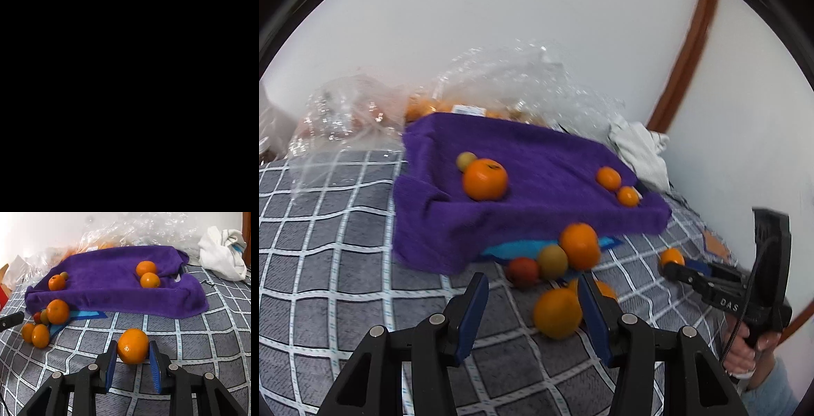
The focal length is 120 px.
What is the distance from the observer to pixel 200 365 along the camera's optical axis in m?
0.103

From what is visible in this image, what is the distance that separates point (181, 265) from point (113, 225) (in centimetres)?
31.9

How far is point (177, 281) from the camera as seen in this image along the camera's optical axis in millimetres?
193

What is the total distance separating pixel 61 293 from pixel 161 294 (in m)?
0.160

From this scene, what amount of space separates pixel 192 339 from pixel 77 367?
0.463 ft

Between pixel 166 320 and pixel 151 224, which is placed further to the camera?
pixel 151 224

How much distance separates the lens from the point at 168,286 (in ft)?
0.639

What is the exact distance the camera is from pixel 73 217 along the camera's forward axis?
363 millimetres

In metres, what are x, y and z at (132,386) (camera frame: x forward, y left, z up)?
(0.105, -0.006, -0.071)

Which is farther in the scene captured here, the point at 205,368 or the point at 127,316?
the point at 127,316

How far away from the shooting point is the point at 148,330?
151mm

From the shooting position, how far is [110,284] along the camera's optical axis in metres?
0.229

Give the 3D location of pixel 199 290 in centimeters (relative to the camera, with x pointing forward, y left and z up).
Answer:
(14.1, -9.9, 3.2)

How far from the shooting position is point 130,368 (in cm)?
11.8

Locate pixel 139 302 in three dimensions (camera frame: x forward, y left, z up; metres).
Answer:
(0.162, -0.019, 0.015)

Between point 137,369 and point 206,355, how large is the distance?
79 millimetres

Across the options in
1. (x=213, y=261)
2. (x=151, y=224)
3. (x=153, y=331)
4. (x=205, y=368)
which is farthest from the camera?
(x=151, y=224)

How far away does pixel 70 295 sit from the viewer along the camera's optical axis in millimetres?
182

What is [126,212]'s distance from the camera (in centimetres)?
32.9

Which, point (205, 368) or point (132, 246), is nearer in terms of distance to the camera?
point (205, 368)

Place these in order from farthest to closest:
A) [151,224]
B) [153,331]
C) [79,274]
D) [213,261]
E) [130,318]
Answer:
[151,224] → [79,274] → [213,261] → [130,318] → [153,331]

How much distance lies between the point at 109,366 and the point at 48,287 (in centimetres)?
28.2

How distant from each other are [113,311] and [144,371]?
10.0cm
